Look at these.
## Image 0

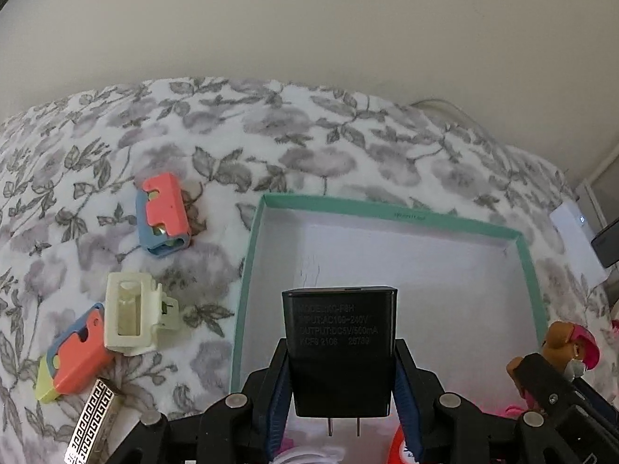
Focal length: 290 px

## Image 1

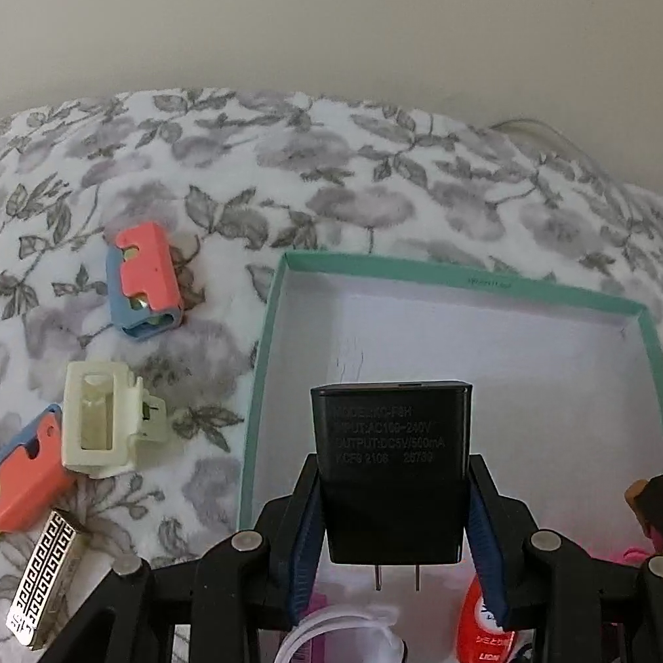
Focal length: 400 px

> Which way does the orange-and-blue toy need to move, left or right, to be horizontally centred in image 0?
right
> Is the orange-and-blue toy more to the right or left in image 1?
left
